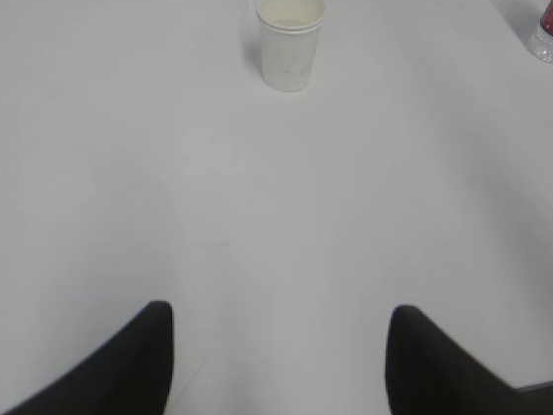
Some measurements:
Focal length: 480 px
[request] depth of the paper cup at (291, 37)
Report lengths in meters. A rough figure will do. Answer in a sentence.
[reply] From the viewpoint of this photo, the paper cup at (291, 37) is 0.46m away.
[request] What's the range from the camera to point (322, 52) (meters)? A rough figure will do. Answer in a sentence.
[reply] The camera is separated from point (322, 52) by 0.57m.
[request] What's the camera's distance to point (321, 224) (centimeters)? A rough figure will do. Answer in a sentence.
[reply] The distance from the camera to point (321, 224) is 42cm.
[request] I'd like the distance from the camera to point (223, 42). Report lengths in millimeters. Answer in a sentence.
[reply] The range from the camera to point (223, 42) is 576mm.
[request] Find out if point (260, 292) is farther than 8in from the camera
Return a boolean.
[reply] true
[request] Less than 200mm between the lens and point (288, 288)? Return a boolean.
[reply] false
